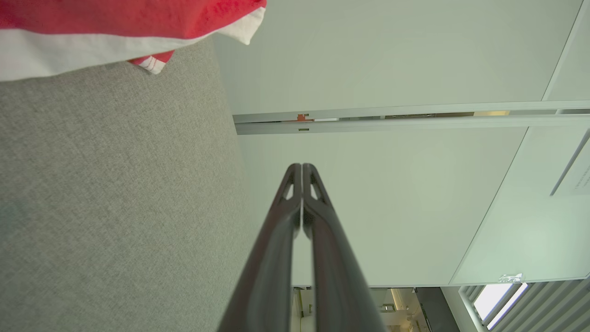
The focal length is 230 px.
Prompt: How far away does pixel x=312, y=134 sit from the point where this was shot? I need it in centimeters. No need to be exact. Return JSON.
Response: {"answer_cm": 76}

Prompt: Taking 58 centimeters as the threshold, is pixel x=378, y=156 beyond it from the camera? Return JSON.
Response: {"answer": true}

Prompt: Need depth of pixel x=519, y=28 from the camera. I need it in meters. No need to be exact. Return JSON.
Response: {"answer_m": 0.57}

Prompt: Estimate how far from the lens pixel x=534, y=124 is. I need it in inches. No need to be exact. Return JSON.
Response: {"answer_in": 29}

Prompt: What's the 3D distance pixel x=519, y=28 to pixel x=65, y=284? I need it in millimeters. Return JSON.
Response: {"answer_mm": 970}

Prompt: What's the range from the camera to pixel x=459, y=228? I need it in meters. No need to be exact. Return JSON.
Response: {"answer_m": 1.05}

